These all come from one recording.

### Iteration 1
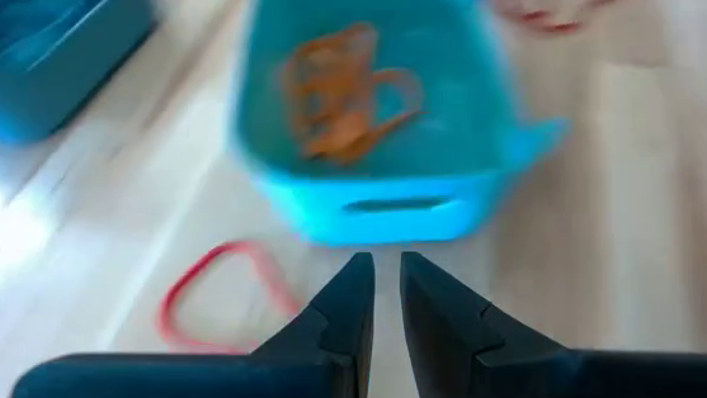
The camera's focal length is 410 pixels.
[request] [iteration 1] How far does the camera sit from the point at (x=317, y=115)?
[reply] 0.203 m

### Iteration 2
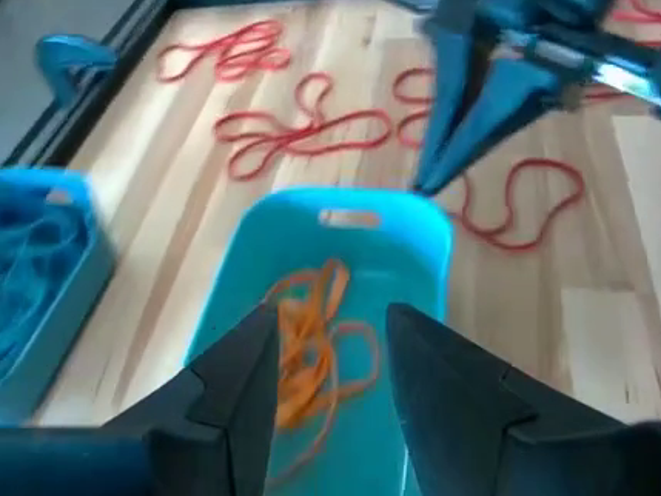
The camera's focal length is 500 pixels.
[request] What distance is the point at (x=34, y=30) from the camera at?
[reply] 2.592 m

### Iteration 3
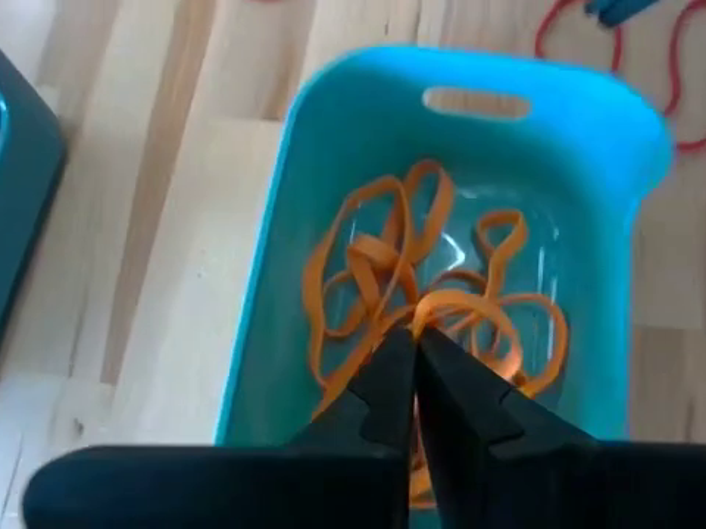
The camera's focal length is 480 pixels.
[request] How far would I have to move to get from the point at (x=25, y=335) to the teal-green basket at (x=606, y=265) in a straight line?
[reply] 0.206 m

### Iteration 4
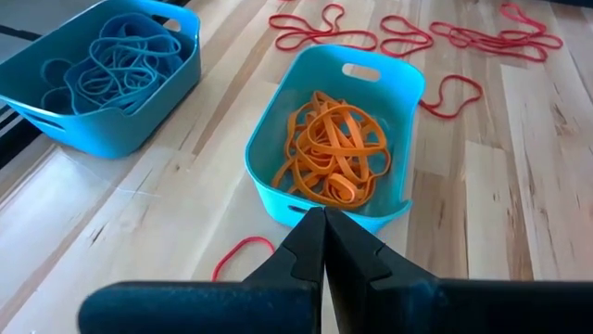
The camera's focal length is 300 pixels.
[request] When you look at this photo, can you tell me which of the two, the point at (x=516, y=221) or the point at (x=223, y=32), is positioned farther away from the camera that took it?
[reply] The point at (x=223, y=32)
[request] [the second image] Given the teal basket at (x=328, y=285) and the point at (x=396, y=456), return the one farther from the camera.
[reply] The teal basket at (x=328, y=285)
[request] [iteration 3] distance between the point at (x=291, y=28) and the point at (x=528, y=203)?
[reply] 0.126 m
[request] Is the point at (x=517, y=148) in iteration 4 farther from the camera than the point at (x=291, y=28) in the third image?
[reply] Yes
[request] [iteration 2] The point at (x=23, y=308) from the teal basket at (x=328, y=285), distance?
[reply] 0.171 m
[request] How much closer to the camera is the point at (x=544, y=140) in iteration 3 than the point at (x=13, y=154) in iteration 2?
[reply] 1.743 m
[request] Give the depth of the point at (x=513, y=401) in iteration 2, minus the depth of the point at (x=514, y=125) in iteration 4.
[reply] -0.225 m
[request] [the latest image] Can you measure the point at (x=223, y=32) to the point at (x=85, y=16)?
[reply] 0.144 m
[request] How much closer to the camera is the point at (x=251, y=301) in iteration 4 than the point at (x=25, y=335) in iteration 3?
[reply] 0.147 m
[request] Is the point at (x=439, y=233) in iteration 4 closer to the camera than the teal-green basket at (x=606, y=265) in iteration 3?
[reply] No
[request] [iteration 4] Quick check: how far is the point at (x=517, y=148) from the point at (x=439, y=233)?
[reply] 0.129 m
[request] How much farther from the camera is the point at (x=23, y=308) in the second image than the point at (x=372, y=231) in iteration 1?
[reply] 0.109 m
